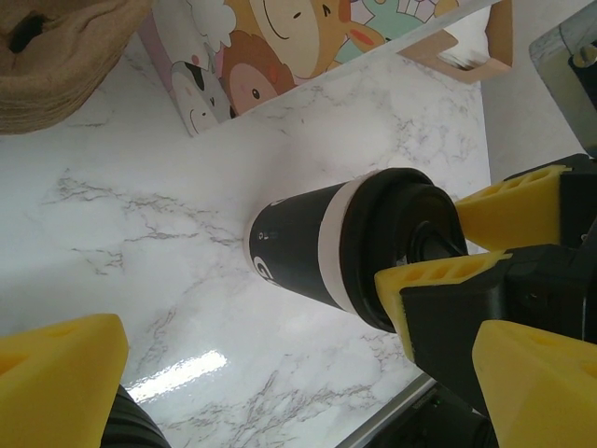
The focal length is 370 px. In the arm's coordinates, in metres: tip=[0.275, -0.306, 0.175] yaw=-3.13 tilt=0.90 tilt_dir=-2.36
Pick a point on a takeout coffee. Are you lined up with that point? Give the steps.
Takeout coffee: at (298, 247)
Where the gripper would land if lowered vertically: (120, 282)
Error right in the image: about 0.076 m
Error up in the image: about 0.022 m
Image right, in the arm's axes = (cos(yaw), sin(yaw)) = (cos(-3.13), sin(-3.13)) = (-1.000, -0.012)
Image up, in the arm's axes = (-sin(yaw), cos(yaw)) = (0.012, -1.000)
Move = error right * image right + error up * image up = 0.076 * (-1.000, -0.012) + 0.022 * (0.012, -1.000) = (-0.076, -0.023) m
New position = tip + move = (0.275, -0.306) + (-0.076, -0.023) = (0.199, -0.329) m
Length of the move = sqrt((-0.076)^2 + (-0.023)^2) = 0.079 m
Lined up (within 0.02 m)? 0.079 >= 0.02, so no
